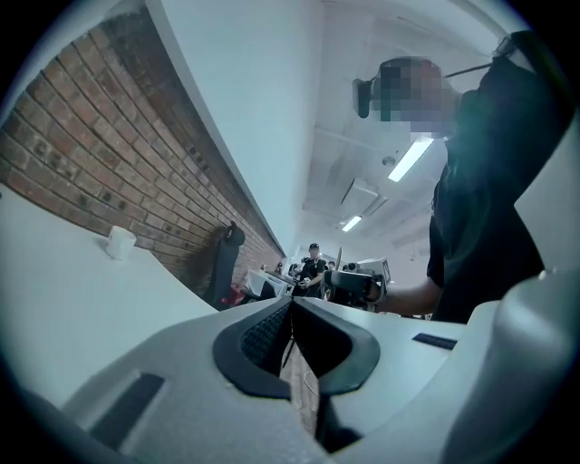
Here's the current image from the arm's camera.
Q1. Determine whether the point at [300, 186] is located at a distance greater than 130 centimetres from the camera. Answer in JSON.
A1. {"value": true}

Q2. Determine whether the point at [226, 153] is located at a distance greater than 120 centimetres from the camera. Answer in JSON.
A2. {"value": false}

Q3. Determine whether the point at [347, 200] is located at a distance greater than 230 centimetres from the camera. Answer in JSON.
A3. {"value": true}

